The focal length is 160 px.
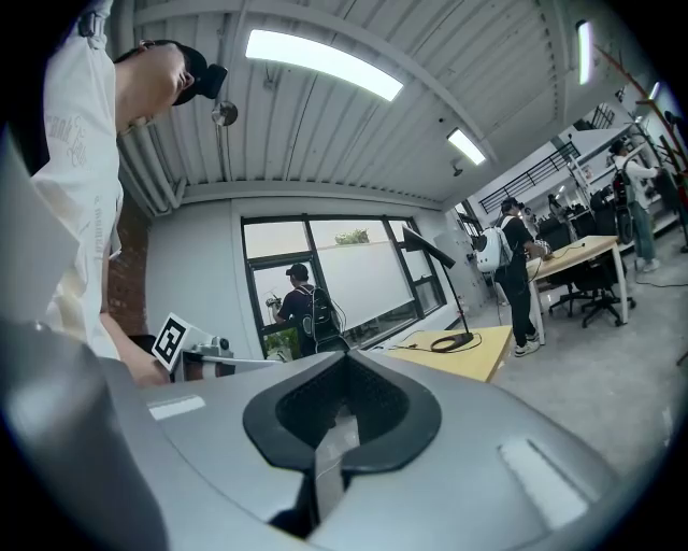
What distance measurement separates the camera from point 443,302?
10.781 feet

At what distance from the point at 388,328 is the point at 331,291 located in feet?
3.78

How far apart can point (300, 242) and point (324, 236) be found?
1.357ft

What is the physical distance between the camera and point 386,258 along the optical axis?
118.13 inches

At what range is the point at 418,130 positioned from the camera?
66.36 inches

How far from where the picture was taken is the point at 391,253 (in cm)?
310.8

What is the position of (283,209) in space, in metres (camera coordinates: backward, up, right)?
(-2.218, 0.932, -0.915)

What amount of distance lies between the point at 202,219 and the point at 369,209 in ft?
8.71

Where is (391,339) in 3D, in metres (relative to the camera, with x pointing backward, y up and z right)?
(-2.342, -1.030, 0.713)

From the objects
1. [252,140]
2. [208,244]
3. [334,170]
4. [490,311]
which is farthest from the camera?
[490,311]

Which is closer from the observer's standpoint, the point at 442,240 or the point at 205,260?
the point at 205,260

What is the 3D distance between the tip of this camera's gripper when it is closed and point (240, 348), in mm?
1828

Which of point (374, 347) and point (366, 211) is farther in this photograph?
point (366, 211)

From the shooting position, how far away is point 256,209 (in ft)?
6.57

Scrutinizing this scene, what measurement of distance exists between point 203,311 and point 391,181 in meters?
3.40

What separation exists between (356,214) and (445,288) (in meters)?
2.48

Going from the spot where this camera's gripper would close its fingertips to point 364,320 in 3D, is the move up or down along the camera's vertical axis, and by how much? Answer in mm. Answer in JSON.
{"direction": "down", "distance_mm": 673}

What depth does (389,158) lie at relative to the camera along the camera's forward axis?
2153 millimetres

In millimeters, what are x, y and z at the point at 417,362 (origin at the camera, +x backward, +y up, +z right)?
(-653, -410, 331)

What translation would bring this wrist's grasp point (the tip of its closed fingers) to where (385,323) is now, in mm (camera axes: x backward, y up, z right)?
(-2454, -782, 664)

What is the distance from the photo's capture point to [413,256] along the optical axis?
3.35 metres

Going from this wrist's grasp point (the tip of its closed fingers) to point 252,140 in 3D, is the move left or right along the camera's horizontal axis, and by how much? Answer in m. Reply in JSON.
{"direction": "left", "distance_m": 0.994}

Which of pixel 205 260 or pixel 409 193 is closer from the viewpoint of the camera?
pixel 205 260

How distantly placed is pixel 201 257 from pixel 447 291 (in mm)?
4247

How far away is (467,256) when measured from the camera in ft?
9.71

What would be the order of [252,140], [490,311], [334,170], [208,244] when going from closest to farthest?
[252,140] < [208,244] < [334,170] < [490,311]

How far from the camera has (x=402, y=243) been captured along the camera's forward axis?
3.26m
